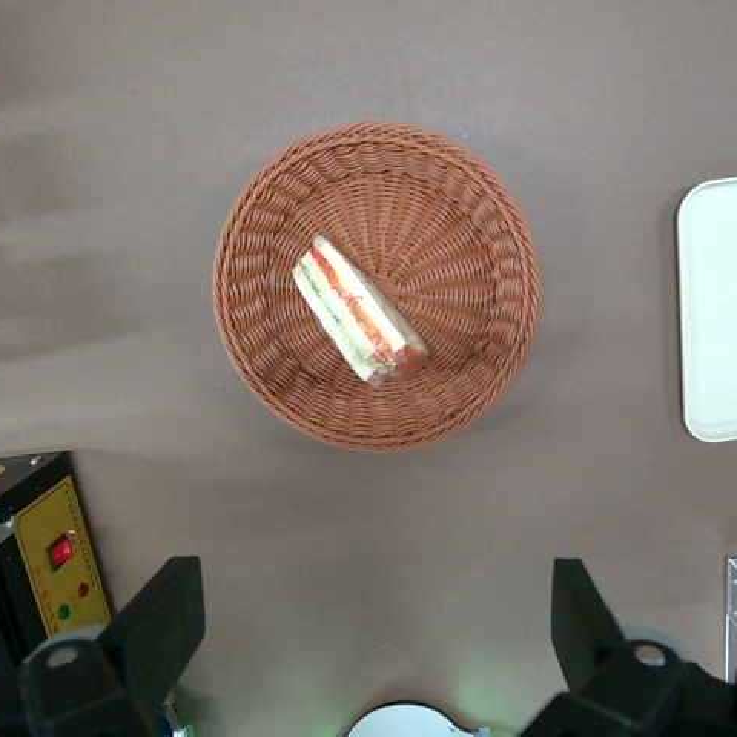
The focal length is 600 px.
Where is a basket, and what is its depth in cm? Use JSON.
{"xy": [461, 206], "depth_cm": 55.2}
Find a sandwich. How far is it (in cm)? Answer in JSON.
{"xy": [356, 312], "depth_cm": 49.1}
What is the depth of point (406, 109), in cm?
54.3
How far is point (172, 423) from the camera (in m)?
0.614
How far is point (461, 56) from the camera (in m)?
0.533
